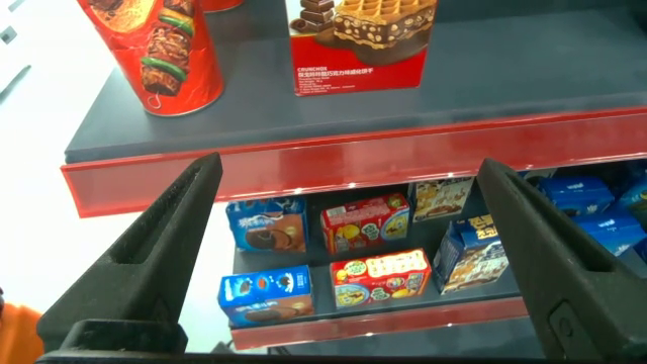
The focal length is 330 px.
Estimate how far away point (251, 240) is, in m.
0.593
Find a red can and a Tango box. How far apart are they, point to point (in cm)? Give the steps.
Red can: at (154, 31), depth ≈ 20.9 cm
Tango box: at (358, 38), depth ≈ 22.4 cm
Gap in the image plane ≈ 13.2 cm
Depth gap = 22.4 − 20.9 = 1.5 cm
Straight-line distance = √(gap in the image plane² + depth gap²) = √(13.2² + 1.5²) = 13.3 cm
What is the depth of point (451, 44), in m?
0.296
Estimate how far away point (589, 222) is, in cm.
51.6
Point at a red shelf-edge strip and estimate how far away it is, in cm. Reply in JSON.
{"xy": [317, 165], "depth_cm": 23.7}
